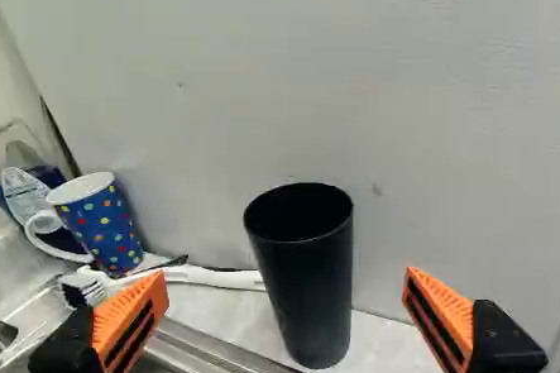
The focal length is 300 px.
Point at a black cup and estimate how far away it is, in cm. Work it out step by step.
Position in the image: (297, 221)
Endpoints: (298, 183), (298, 360)
Apparent size = 360 − 183 = 177 px
True size ≈ 17.4 cm
Depth = focal length × true size / apparent size = 300 × 17.4 / 177 = 29.5 cm
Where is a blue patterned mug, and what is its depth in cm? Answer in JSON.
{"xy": [89, 202], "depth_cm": 39.8}
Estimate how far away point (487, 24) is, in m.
0.177
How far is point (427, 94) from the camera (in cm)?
21.0
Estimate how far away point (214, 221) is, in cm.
39.6
